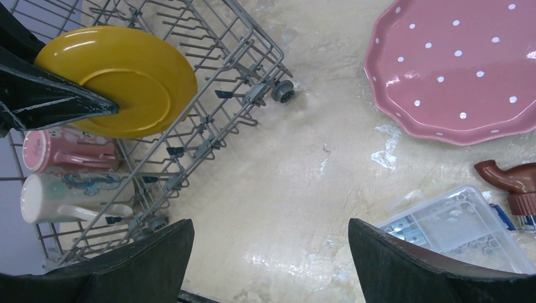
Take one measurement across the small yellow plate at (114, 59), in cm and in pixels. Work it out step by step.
True size ≈ 12.2 cm
Opposite edges: (89, 27), (155, 133)
Size in the image = √((155 − 89)² + (133 − 27)²) = 125 px
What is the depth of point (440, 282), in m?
0.066
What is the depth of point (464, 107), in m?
0.284
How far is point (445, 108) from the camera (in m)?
0.293
